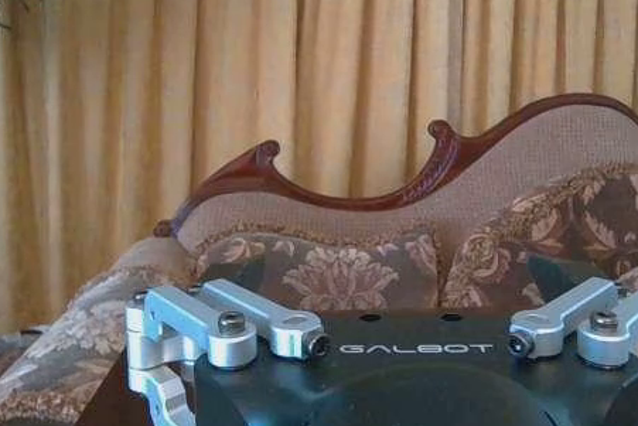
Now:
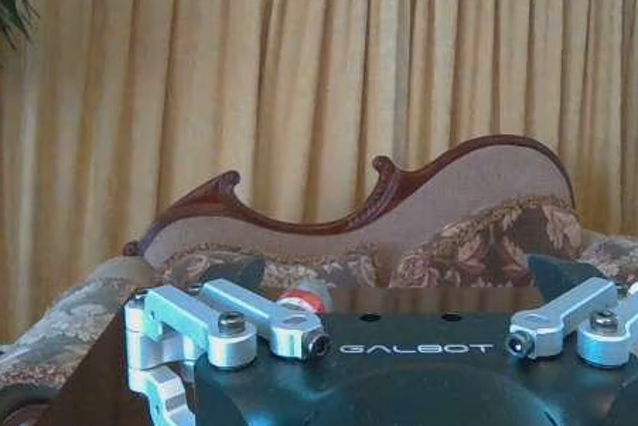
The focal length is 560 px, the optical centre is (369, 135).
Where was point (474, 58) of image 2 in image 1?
[536, 7]
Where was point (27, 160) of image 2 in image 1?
[52, 132]
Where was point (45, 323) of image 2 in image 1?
[60, 327]
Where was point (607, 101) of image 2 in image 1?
out of view
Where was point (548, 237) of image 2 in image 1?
[637, 211]
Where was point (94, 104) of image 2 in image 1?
[119, 69]
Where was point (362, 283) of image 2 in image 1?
[422, 267]
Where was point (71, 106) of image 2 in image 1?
[95, 73]
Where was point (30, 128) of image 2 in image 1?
[53, 97]
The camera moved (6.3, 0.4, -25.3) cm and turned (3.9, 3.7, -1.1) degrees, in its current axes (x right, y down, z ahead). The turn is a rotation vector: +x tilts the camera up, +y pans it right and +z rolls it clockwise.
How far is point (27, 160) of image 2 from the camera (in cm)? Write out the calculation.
Same point in image 1: (52, 132)
Lens distortion: small
With the camera's turn undone = (52, 132) rotated by (-3.9, -3.7, 1.1) degrees = (2, 164)
Disparity in x = 2 − 27 = -25 px
Pixels from centre = 2 − 369 = -367 px
Depth = (focal length × move right − pixels from centre × move ahead) / disparity = (560 × 6.3 − (-367) × (-25.3)) / (-25) = (3528 − 9285.1) / (-25) = -5757.1 / (-25) = 230.3 cm
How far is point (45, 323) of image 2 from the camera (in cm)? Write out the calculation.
Same point in image 1: (60, 327)
Lens distortion: small
With the camera's turn undone = (60, 327) rotated by (-3.9, -3.7, 1.1) degrees = (-2, 373)
Disparity in y = 373 − 323 = 50 px
Pixels from centre = 373 − 135 = 238 px
Depth = (focal length × move down − pixels from centre × move ahead) / disparity = (560 × 0.4 − 238 × (-25.3)) / 50 = (224 − (-6021.4)) / 50 = 6245.4 / 50 = 124.9 cm
